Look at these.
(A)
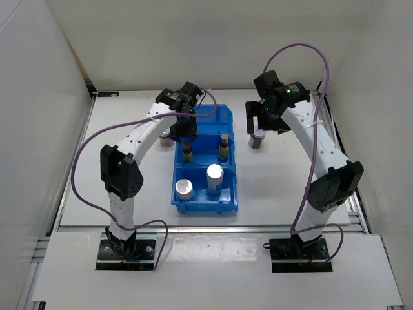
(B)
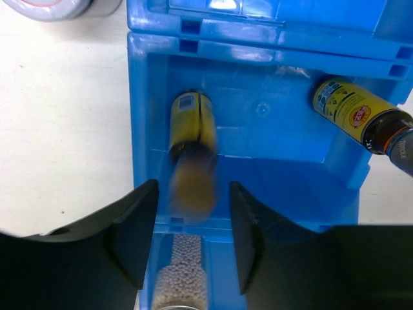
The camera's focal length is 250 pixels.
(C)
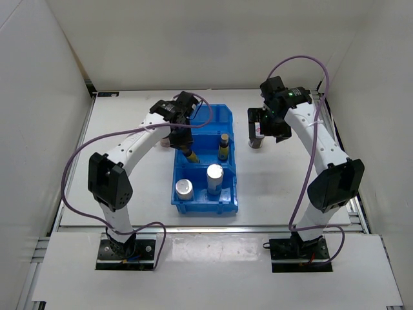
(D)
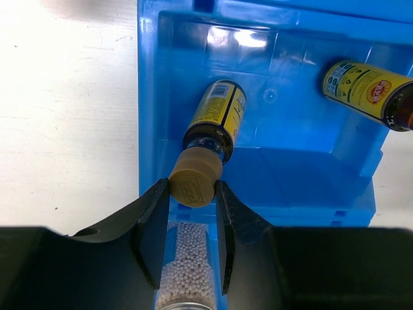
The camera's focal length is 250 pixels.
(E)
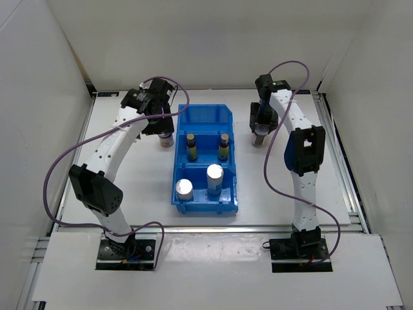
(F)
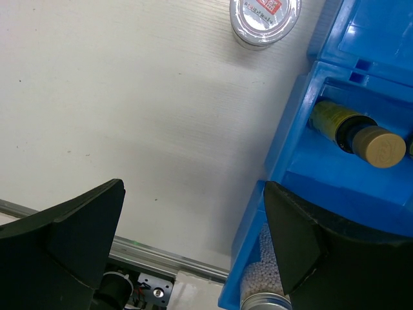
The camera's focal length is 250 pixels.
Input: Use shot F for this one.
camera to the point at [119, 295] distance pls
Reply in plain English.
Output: The point at [119, 295] appears at a camera distance of 0.422 metres.
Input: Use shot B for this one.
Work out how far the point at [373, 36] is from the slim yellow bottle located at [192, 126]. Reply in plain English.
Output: As the crow flies, the point at [373, 36] to the slim yellow bottle located at [192, 126] is 0.204 metres.
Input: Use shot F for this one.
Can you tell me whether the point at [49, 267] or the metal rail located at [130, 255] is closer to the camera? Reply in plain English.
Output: Of the point at [49, 267] and the metal rail located at [130, 255], the one in front from the camera's view is the point at [49, 267].
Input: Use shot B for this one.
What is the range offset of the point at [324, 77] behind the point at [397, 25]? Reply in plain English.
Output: The depth of the point at [324, 77] minus the depth of the point at [397, 25] comes out to 0.042 metres.
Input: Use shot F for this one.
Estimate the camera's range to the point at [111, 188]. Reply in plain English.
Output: The distance between the lens and the point at [111, 188] is 0.132 metres.
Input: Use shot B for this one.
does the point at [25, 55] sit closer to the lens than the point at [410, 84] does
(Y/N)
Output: N
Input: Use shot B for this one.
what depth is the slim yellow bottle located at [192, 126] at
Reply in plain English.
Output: The distance from the camera to the slim yellow bottle located at [192, 126] comes out to 0.206 metres.
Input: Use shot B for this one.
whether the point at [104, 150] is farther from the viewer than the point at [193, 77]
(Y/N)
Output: Y
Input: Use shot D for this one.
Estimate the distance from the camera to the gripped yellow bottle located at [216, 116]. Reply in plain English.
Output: Relative to the camera, the gripped yellow bottle located at [216, 116] sits at a depth of 0.193 metres.
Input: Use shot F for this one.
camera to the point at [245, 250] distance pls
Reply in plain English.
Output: The depth of the point at [245, 250] is 0.287 metres.
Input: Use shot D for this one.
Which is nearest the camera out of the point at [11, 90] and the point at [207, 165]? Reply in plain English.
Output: Depth-wise, of the point at [11, 90] and the point at [207, 165], the nearer is the point at [207, 165].
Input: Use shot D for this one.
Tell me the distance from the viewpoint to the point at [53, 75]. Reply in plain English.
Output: Seen from the camera, the point at [53, 75] lies at a depth of 0.257 metres.
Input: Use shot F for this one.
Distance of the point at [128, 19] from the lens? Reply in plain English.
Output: In camera coordinates, the point at [128, 19] has a depth of 0.324 metres.
